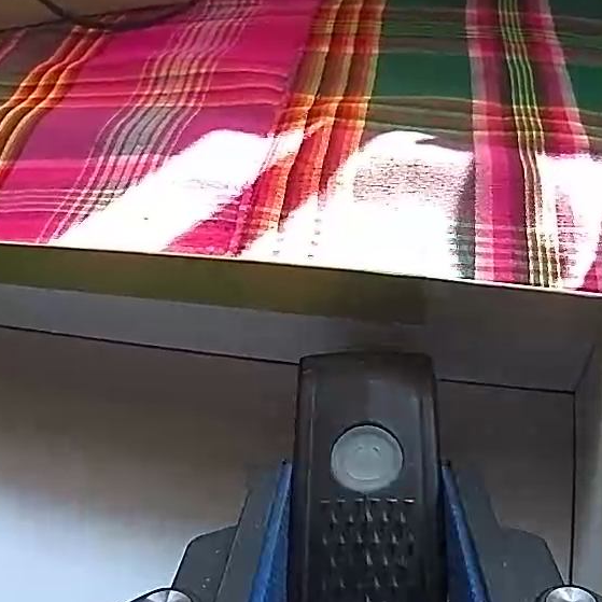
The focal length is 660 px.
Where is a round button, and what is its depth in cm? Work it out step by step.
Position in the image: (368, 460)
Opposite edges: (335, 443), (399, 475)
Size in the image = √((399 - 335)² + (475 - 443)²) = 72 px
Actual size ≈ 1.3 cm
Depth = focal length · actual size / size in the image = 660 · 1.3 / 72 = 11.9 cm
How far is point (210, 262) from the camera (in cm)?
13.3
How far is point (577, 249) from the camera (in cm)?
18.0
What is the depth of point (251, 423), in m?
0.148
